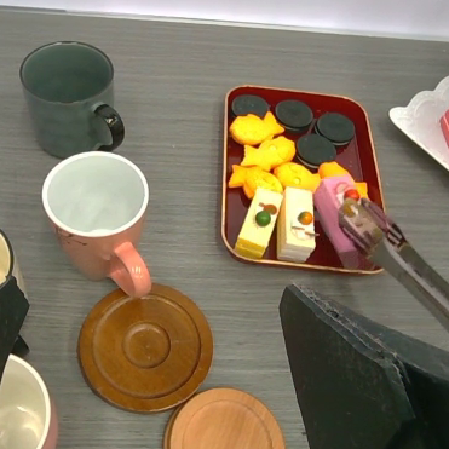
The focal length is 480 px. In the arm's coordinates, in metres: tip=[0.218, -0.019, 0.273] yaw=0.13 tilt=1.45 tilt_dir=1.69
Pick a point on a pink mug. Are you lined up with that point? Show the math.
Pink mug: pixel (93, 191)
Where the gripper would land if lowered straight down: (134, 443)
Gap right in the picture ≈ -0.040 m
Gap up in the picture ≈ 0.193 m
Picture right, in the arm's axes = (cos(yaw), sin(yaw)) = (cos(0.13), sin(0.13)) = (0.992, 0.130)
Picture up, in the arm's axes = (-sin(yaw), cos(yaw)) = (-0.130, 0.992)
Move = gap right · picture right + gap up · picture up = -0.040 · (0.992, 0.130) + 0.193 · (-0.130, 0.992) = (-0.065, 0.186) m
Target = tip + move = (0.218, -0.019) + (-0.065, 0.186) = (0.153, 0.167) m
Length of the move = √((-0.065)² + 0.186²) = 0.197 m
Lined up (within 0.02 m)? 0.197 ≥ 0.02, so no
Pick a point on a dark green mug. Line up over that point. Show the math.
Dark green mug: pixel (67, 76)
Where the gripper would land if lowered straight down: (134, 443)
Gap right in the picture ≈ -0.080 m
Gap up in the picture ≈ 0.349 m
Picture right, in the arm's axes = (cos(yaw), sin(yaw)) = (cos(0.13), sin(0.13)) = (0.992, 0.130)
Picture up, in the arm's axes = (-sin(yaw), cos(yaw)) = (-0.130, 0.992)
Move = gap right · picture right + gap up · picture up = -0.080 · (0.992, 0.130) + 0.349 · (-0.130, 0.992) = (-0.125, 0.336) m
Target = tip + move = (0.218, -0.019) + (-0.125, 0.336) = (0.093, 0.317) m
Length of the move = √((-0.125)² + 0.336²) = 0.358 m
Lined up before moving (within 0.02 m)? 0.358 ≥ 0.02, so no
